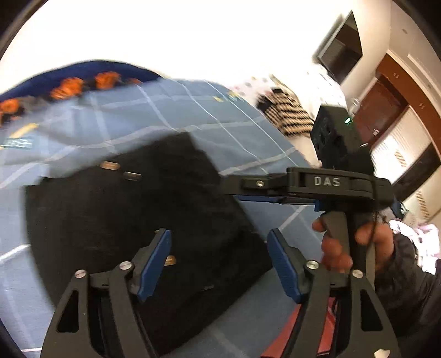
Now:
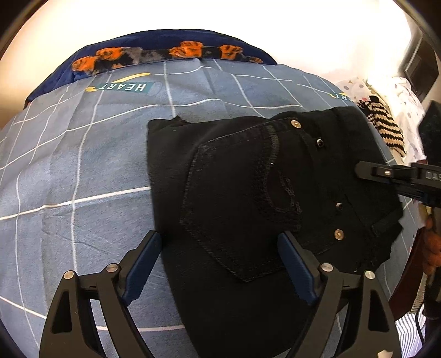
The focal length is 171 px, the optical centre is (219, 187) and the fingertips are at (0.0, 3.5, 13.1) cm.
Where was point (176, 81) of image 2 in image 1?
[51, 130]
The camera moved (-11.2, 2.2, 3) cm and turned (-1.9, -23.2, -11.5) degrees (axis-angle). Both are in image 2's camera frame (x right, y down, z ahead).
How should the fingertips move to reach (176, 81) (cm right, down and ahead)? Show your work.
Same point in image 1: (51, 130)
Lens distortion: too large to triangulate
Depth by eye ≈ 25.0 cm
Right of the camera ≈ -7.5 cm
Down from the camera ≈ -18.6 cm
Offset = (right, down, depth) - fingertips = (-7.5, -18.6, 25.0) - (0.0, 3.5, 13.1) = (-7.5, -22.1, 11.9) cm
Between the fingers? no
